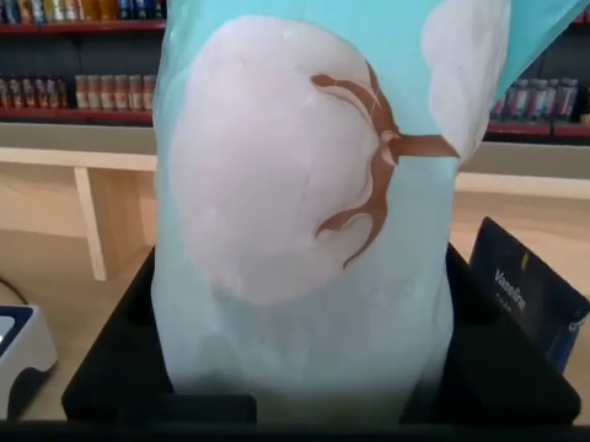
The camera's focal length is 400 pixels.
I'd like the distance from the camera to pixel (564, 101). I need it in mm.
Answer:
1602
Quick one: pixel (0, 355) nearer the lens than pixel (579, 226)? Write 1 for yes and 0 for no.
Answer:
1
Pixel (538, 116) is less than 3000 mm from camera, true? Write 1 for yes and 0 for no.
Answer:
1
dist pixel (137, 205) to pixel (579, 226) in mm?
Answer:
544
